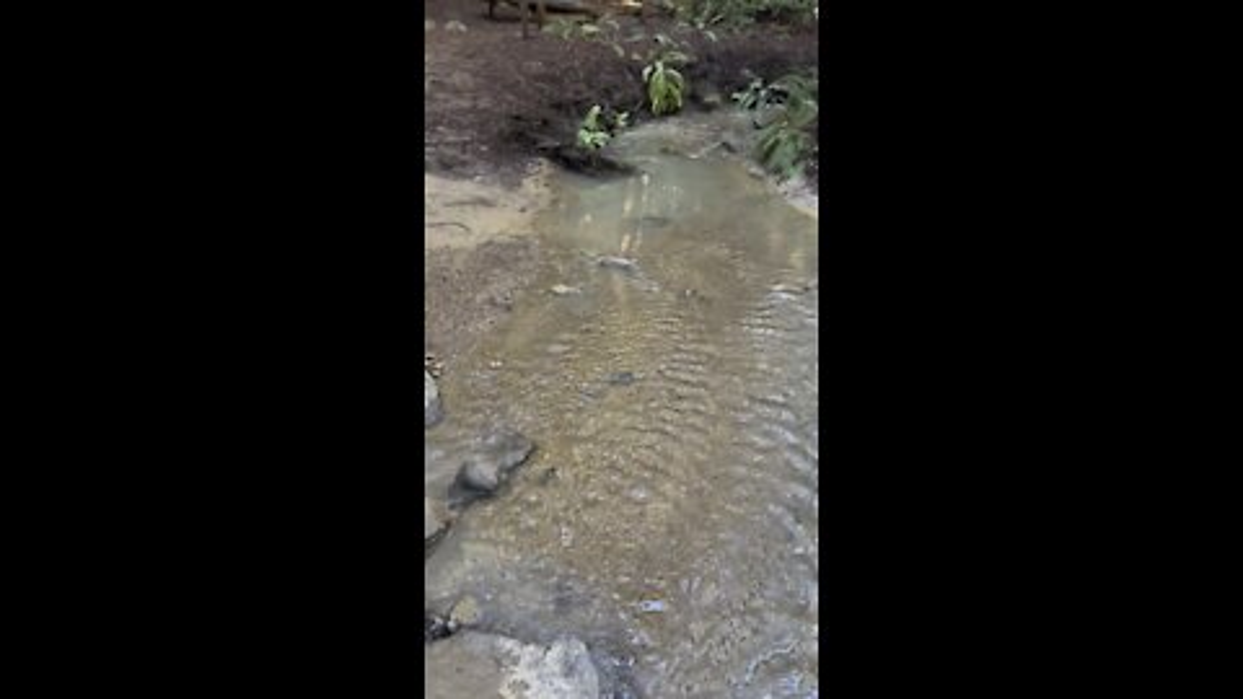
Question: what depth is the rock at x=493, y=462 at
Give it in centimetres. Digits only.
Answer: 388

